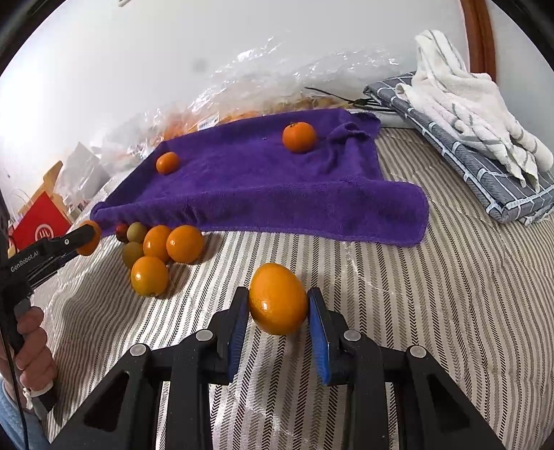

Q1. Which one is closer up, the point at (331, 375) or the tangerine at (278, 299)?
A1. The point at (331, 375).

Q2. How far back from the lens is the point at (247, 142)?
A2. 0.331 m.

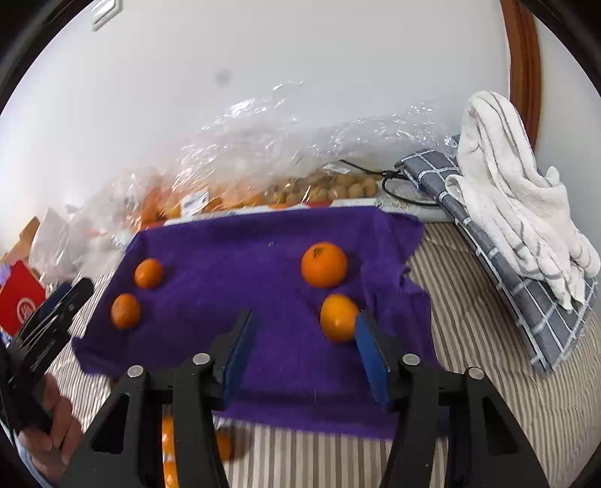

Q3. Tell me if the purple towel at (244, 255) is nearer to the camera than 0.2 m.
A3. No.

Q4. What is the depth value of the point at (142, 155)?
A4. 0.348 m.

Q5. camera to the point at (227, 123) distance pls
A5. 0.303 m.

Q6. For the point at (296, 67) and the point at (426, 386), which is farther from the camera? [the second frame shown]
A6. The point at (296, 67).

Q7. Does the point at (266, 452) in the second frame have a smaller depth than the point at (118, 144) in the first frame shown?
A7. Yes.

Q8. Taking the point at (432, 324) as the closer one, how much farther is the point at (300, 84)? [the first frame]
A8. 0.240 m.

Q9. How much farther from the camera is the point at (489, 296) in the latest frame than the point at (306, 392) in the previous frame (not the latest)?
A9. 0.090 m.

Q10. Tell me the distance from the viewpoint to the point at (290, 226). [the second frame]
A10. 0.258 m.

